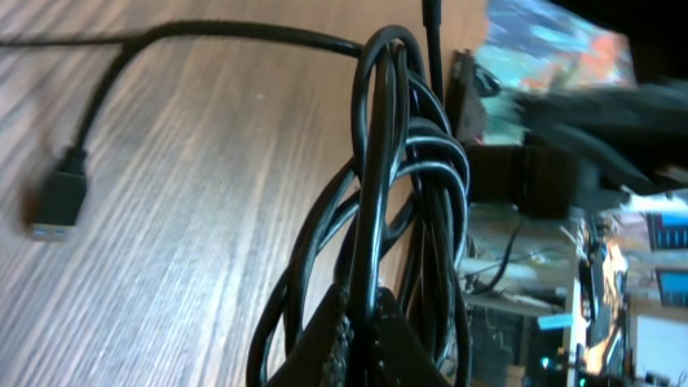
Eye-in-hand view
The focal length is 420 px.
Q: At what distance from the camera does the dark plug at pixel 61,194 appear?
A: 17.6 centimetres
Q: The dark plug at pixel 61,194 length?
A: 3.9 centimetres
